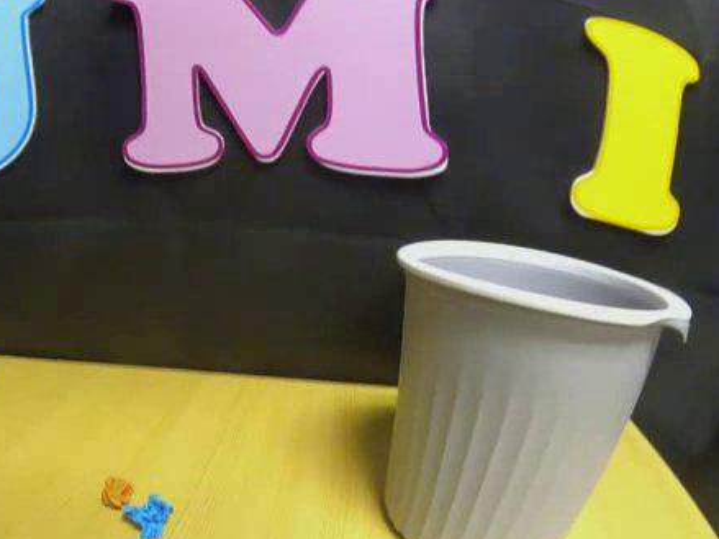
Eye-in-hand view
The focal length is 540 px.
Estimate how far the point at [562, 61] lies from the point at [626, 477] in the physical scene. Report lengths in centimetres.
I get 53.8 cm.
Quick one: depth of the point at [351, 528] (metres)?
Maybe 0.401 m.
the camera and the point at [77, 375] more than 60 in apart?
No.
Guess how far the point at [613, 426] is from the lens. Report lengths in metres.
Approximately 0.324 m.
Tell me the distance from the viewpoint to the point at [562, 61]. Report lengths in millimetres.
It's roughly 560 mm from the lens.
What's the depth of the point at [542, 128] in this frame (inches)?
I'd say 23.4 in.
